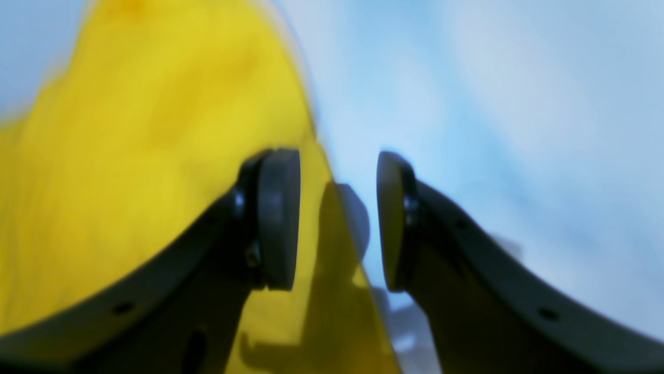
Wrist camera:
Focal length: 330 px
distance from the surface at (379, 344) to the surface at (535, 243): 8 centimeters.
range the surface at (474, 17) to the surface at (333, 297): 14 centimeters.
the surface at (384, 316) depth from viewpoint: 15 centimeters.
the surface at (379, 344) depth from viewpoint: 15 centimeters.
